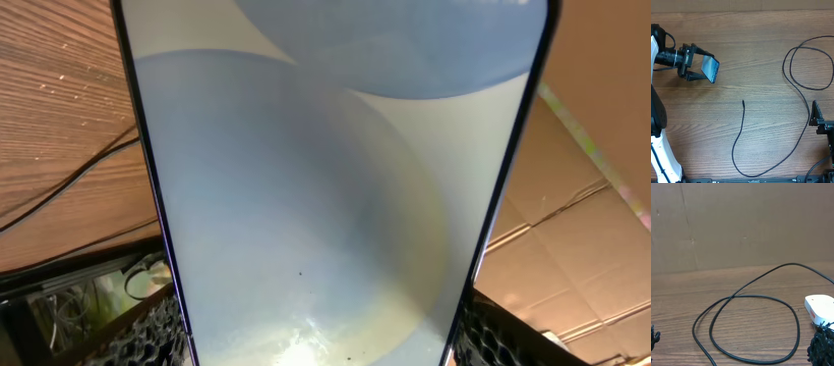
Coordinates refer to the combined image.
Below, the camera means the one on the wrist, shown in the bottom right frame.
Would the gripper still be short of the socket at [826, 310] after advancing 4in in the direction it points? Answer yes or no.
Yes.
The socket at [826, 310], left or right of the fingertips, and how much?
Right 163mm.
